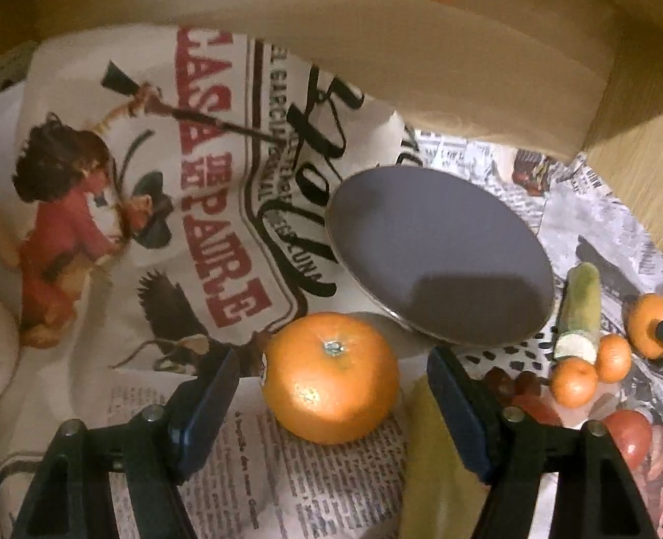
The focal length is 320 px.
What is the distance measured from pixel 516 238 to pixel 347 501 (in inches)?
9.90

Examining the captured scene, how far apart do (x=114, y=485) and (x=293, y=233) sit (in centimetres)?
20.3

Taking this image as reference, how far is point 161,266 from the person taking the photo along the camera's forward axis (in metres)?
0.20

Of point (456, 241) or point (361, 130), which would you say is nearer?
point (456, 241)

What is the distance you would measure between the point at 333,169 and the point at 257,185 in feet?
0.25

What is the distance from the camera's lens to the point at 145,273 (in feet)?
0.62

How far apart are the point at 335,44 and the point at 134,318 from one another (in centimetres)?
30.3

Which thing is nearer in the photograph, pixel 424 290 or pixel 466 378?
pixel 466 378

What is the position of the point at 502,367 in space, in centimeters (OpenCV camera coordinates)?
(11.1, 6.4, 17.6)

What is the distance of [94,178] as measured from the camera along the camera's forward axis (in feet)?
0.54

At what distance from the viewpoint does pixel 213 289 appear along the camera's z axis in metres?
0.19

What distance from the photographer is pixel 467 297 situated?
207 mm

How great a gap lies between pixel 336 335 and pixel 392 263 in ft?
0.34

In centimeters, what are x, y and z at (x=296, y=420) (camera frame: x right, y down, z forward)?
(-1.4, 6.1, 11.7)

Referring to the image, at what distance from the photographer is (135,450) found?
0.05 metres

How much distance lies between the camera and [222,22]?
221mm

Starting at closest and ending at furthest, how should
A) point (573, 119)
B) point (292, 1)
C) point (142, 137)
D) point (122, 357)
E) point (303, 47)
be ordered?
point (122, 357) → point (142, 137) → point (292, 1) → point (303, 47) → point (573, 119)

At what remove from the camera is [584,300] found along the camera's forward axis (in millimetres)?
181

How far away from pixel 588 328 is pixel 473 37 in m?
0.32

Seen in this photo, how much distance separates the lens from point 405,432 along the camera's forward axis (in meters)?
0.14

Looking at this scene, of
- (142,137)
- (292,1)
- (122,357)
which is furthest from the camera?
(292,1)

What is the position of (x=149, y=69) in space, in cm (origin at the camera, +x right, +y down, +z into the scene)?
(-11.7, -12.7, 14.5)

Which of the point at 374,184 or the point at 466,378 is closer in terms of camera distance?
the point at 466,378
